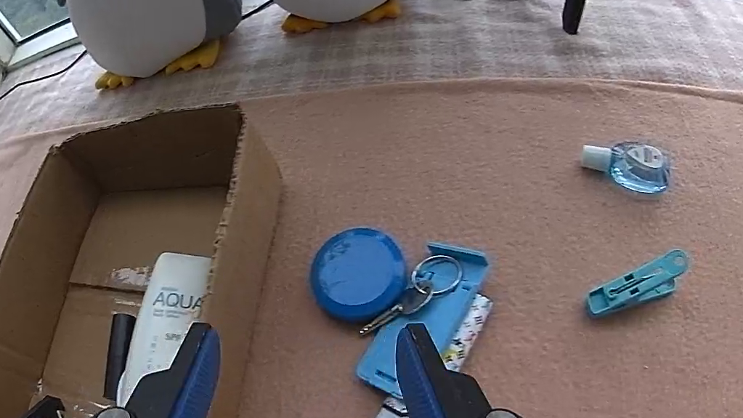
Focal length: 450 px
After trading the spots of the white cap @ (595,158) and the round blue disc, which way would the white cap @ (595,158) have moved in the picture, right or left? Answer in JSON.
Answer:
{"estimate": "left"}
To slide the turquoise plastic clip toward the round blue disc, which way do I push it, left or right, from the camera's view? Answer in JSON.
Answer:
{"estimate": "left"}
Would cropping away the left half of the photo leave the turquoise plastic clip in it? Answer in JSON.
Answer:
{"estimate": "yes"}
